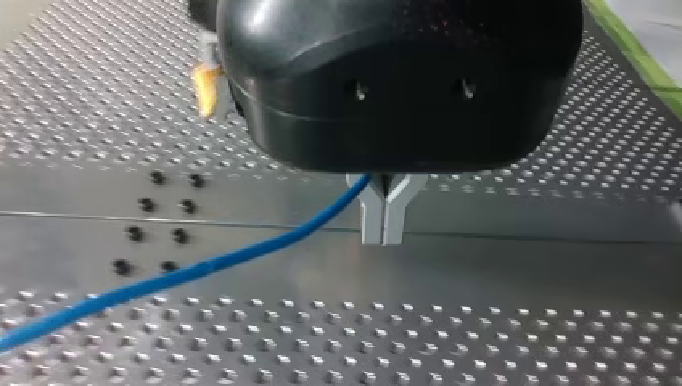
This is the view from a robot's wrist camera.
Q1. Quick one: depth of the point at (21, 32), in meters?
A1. 0.532 metres

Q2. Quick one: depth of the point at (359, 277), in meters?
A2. 0.339 metres

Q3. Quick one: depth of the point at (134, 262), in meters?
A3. 0.328 metres

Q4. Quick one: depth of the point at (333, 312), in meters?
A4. 0.317 metres

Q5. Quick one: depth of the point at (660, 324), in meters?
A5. 0.339 metres

